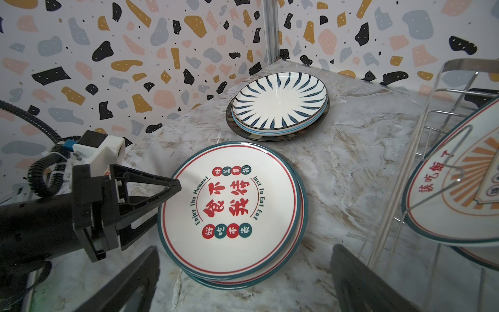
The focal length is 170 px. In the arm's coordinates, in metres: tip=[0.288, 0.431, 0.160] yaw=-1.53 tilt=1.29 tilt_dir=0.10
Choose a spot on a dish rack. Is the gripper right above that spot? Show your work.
Dish rack: pixel (390, 231)
Spot straight below the gripper: (269, 303)
Error right in the picture ~ 0.155 m
Error up in the picture ~ 0.060 m
Picture right, in the arm's axes = (cos(yaw), sin(yaw)) = (cos(-1.53), sin(-1.53)) = (0.041, -0.999)
Picture up, in the arm's axes = (-sin(yaw), cos(yaw)) = (0.999, 0.041)
Move = error right * picture right + error up * picture up = 0.155 * (0.041, -0.999) + 0.060 * (0.999, 0.041) = (0.066, -0.152) m
New position = tip + move = (0.288, 0.431) + (0.066, -0.152) = (0.354, 0.279) m
Length of the move = sqrt(0.066**2 + (-0.152)**2) = 0.166 m
Lined up (within 0.02 m)? 0.166 >= 0.02, so no
